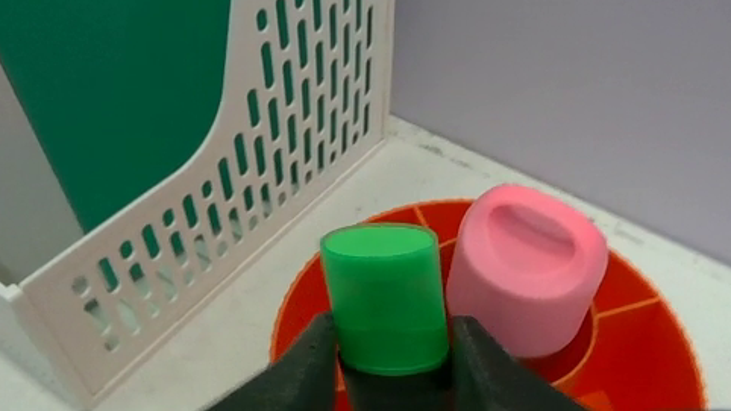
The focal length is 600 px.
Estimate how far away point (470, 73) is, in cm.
38.9
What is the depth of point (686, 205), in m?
0.358
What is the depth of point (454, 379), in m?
0.137
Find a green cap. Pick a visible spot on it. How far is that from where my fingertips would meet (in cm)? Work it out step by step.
Where the fingertips would meet: at (392, 333), depth ≈ 14.9 cm
Green cap: at (381, 269), depth ≈ 12.7 cm
Ahead = object depth - fingertip depth = 12.7 - 14.9 = -2.2 cm
Right of the fingertips ≈ -0.2 cm
Down from the fingertips ≈ -1.7 cm
Straight-line distance = √(ahead² + right² + down²) = √((-2.2)² + (-0.2)² + (-1.7)²) = 2.8 cm
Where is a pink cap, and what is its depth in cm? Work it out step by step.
Pixel: (530, 266)
Edges: (456, 242), (590, 302)
Size in pixels = √((590 - 456)² + (302 - 242)²) = 147 px
Actual size ≈ 4.0 cm
Distance = focal length · actual size / size in pixels = 600 · 4.0 / 147 = 16.3 cm
